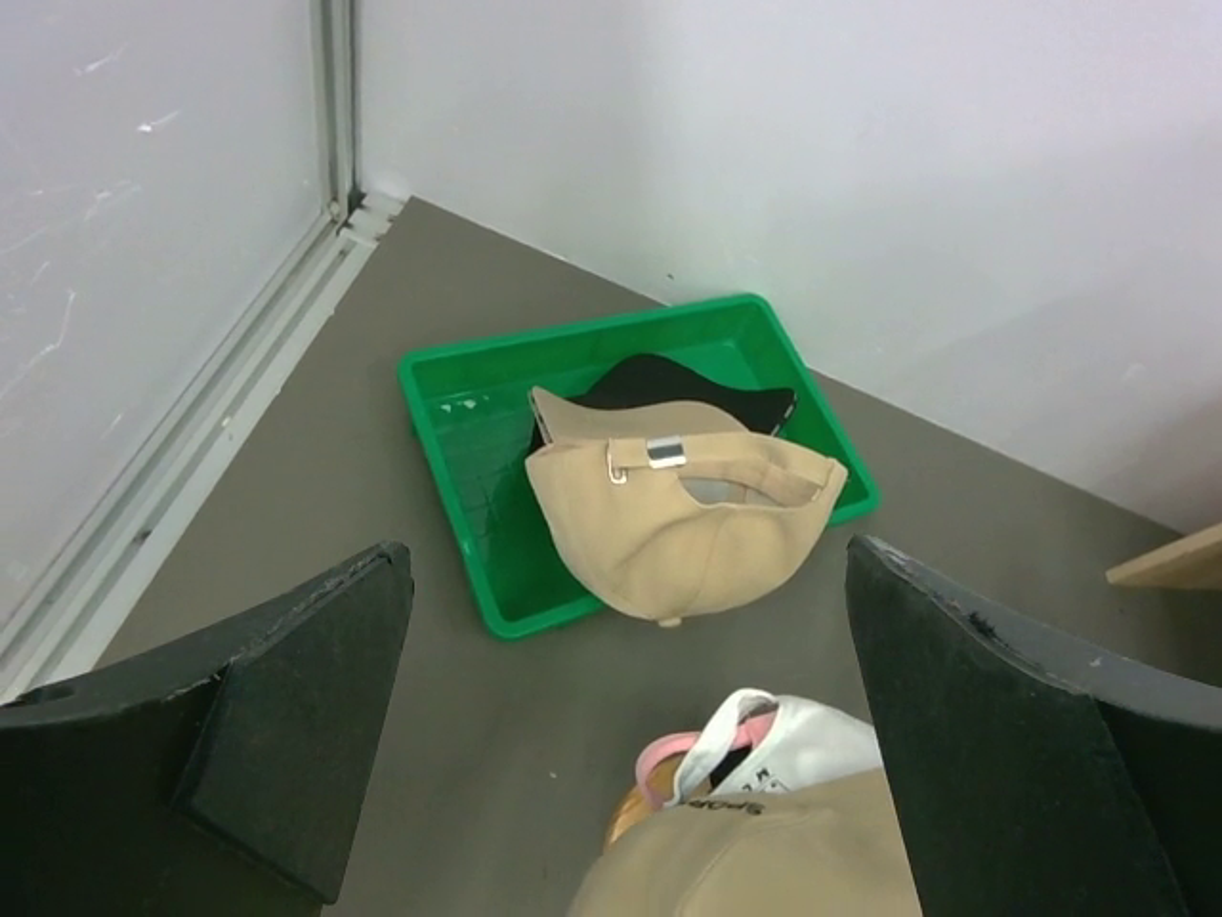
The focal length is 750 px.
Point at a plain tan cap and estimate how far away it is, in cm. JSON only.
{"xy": [680, 514], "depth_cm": 43.0}
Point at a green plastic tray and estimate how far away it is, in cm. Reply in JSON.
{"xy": [464, 390], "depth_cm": 65.8}
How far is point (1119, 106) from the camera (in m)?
0.519
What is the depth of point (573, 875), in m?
0.513
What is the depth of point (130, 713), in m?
0.067
